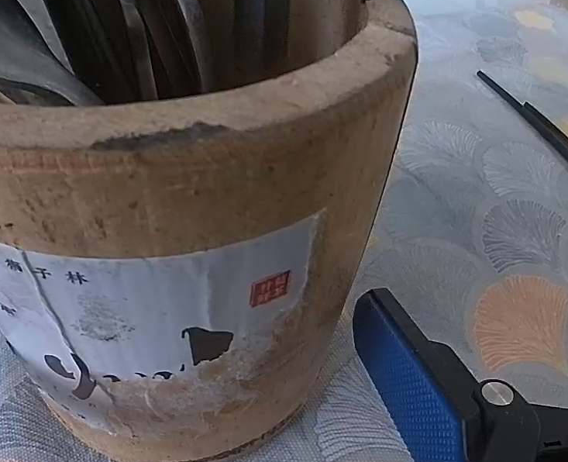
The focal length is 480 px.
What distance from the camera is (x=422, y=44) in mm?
312

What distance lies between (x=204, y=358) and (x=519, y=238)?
17.4 cm

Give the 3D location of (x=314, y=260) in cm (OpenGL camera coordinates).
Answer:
(0.4, -0.4, -6.9)

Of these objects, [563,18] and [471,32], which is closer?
[471,32]

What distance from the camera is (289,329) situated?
8.1cm

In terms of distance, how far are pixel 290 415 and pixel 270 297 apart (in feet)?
0.26

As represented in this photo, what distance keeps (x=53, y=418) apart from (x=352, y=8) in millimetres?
140

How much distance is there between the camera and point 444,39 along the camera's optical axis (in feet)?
1.05

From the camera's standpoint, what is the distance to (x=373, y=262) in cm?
18.5

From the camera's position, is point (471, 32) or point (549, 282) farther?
point (471, 32)

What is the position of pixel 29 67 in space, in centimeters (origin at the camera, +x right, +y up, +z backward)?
(-3.8, 2.4, -6.1)

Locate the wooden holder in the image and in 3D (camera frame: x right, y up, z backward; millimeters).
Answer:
(149, 184), at (-13, 4, -44)

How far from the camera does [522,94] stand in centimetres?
28.1

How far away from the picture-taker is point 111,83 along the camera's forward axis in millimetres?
81

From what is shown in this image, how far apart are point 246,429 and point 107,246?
0.259 feet

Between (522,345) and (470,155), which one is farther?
(470,155)

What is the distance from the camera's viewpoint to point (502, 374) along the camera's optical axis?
6.07 inches

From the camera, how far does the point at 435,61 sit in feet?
0.98
